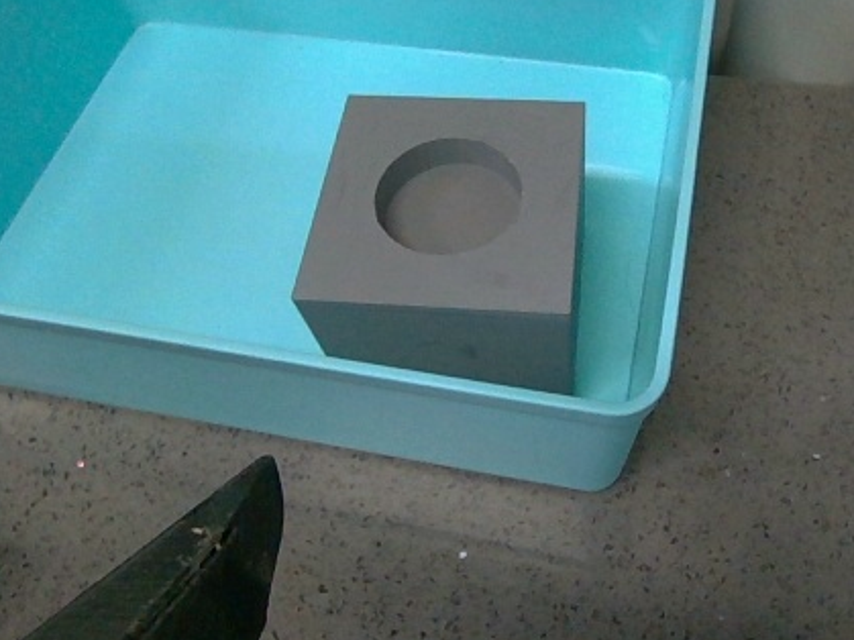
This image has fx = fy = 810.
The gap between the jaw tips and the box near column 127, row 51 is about 43.8 centimeters.
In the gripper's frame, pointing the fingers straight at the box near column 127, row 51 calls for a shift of 23.1 centimeters to the left and 3.5 centimeters down.
